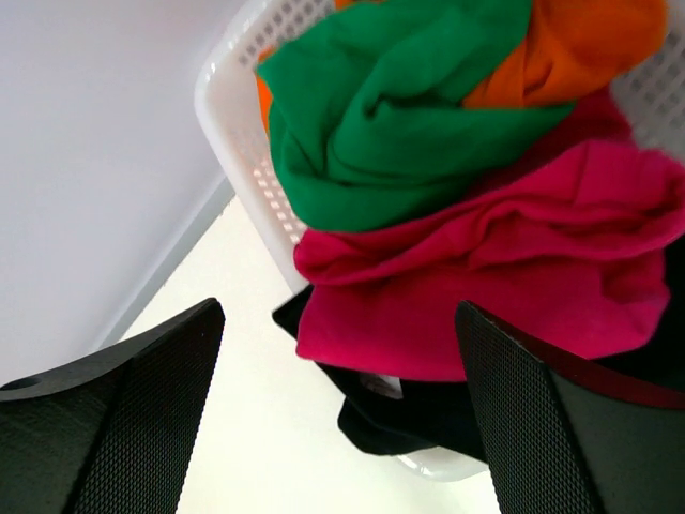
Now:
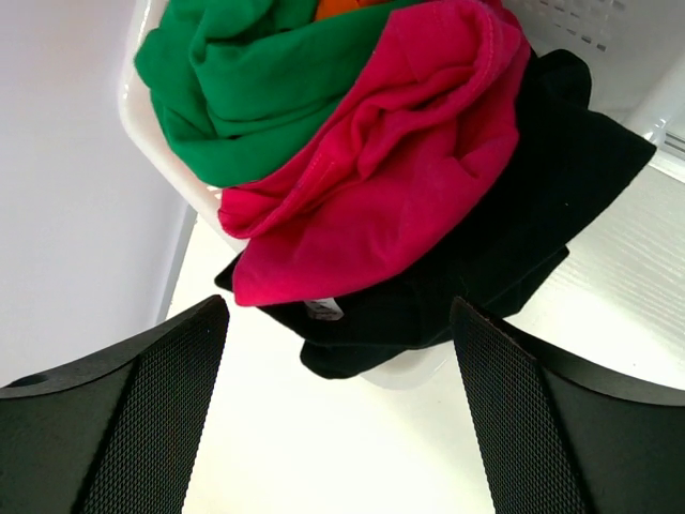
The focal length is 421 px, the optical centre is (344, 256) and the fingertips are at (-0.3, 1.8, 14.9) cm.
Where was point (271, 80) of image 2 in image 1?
[425, 151]
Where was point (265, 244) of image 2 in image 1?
[339, 297]
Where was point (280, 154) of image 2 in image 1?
[388, 215]
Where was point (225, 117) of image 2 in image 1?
[347, 163]
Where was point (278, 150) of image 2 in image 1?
[388, 211]
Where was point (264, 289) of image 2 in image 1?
[337, 351]
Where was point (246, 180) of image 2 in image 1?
[343, 229]
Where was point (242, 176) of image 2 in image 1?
[341, 224]
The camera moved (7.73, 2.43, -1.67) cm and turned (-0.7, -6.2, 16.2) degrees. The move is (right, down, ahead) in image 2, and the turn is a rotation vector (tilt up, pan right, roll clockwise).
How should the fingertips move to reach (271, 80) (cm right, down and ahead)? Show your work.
Match in image 1: (425, 151)
Lens distortion: small
Without the rotation = (425, 151) rotated by (0.7, 6.2, -16.2) degrees = (439, 118)
Parallax in x = 439 − 271 = 168 px
Pixels from centre = 439 − 344 = 95 px
Depth = (focal length × move right − pixels from centre × move ahead) / parallax = (421 × 7.73 − 95 × (-1.67)) / 168 = (3254.33 − (-158.65)) / 168 = 3412.98 / 168 = 20.3 cm
Right of the camera = (x − centre x) × depth / focal length = (271 − 344) × 20.3 / 421 = -3.5 cm
Down from the camera = (y − centre y) × depth / focal length = (80 − 256) × 20.3 / 421 = -8.5 cm
From the fingertips = (right, down, depth) − fingertips = (-3.5, -8.5, 20.3) − (-0.3, 1.8, 14.9) = (-3.2, -10.3, 5.4) cm
Between the fingers? no
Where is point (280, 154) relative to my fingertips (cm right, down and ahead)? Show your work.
Match in image 1: (388, 215)
Lens distortion: small
Without the rotation = (388, 215) rotated by (0.7, 6.2, -16.2) degrees = (420, 192)
Parallax in x = 420 − 280 = 140 px
Pixels from centre = 420 − 344 = 76 px
Depth = (focal length × move right − pixels from centre × move ahead) / parallax = (421 × 7.73 − 76 × (-1.67)) / 140 = (3254.33 − (-126.92)) / 140 = 3381.25 / 140 = 24.2 cm
Right of the camera = (x − centre x) × depth / focal length = (280 − 344) × 24.2 / 421 = -3.7 cm
Down from the camera = (y − centre y) × depth / focal length = (154 − 256) × 24.2 / 421 = -5.9 cm
From the fingertips = (right, down, depth) − fingertips = (-3.7, -5.9, 24.2) − (-0.3, 1.8, 14.9) = (-3.4, -7.7, 9.3) cm
Between the fingers? no
